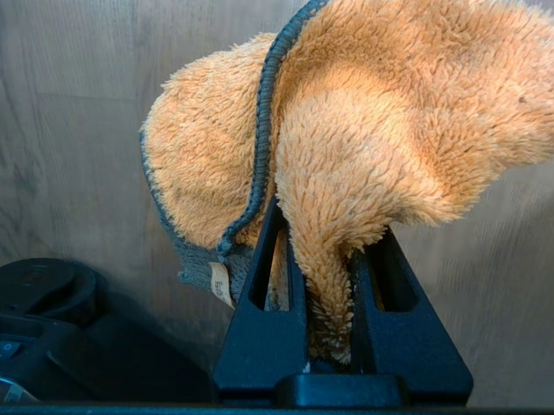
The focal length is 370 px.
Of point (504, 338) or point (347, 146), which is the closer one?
point (347, 146)

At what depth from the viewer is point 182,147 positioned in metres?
0.118

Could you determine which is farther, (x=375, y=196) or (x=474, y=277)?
(x=474, y=277)

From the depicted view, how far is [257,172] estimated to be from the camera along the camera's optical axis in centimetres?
10.7

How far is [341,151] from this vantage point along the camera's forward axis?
3.58 inches

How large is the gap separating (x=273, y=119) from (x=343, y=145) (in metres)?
0.022

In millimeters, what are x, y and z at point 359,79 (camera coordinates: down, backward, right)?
(-33, -96, 21)

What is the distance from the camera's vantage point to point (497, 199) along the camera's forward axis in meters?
0.439

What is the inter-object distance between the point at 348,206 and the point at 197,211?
0.056m

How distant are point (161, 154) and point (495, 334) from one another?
0.542m

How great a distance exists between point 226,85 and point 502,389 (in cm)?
61.8

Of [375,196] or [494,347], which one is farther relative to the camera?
[494,347]

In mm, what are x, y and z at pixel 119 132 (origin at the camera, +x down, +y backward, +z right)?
(-93, -467, -195)

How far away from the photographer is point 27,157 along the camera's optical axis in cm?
49.1

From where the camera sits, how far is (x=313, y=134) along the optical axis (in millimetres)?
94

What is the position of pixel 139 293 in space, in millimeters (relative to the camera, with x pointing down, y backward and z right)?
(121, -533, -195)

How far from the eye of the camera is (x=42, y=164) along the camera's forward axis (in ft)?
1.612

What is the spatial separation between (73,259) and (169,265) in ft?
0.456

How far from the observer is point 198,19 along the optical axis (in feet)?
1.364

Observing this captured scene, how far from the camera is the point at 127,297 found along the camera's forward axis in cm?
53.8

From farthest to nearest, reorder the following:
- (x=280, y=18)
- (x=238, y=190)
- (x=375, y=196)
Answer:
1. (x=280, y=18)
2. (x=238, y=190)
3. (x=375, y=196)

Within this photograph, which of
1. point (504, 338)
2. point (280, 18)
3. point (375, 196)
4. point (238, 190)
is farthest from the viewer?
point (504, 338)

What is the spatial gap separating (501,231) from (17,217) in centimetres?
63.9
